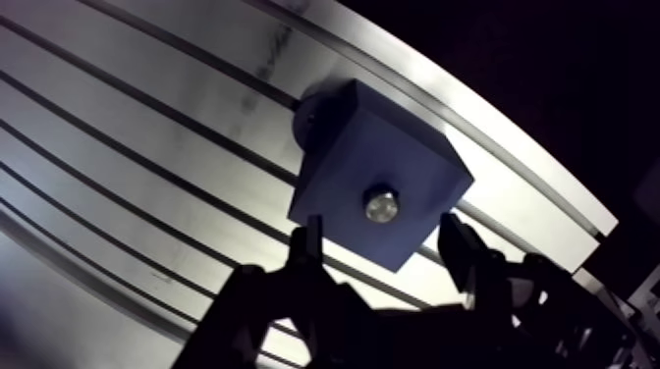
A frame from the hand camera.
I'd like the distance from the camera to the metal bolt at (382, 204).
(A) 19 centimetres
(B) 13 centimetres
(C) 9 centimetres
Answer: A
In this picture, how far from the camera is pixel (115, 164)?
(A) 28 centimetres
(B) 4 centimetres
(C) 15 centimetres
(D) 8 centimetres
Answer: A
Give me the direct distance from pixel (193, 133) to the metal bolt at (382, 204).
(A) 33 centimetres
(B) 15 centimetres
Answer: B
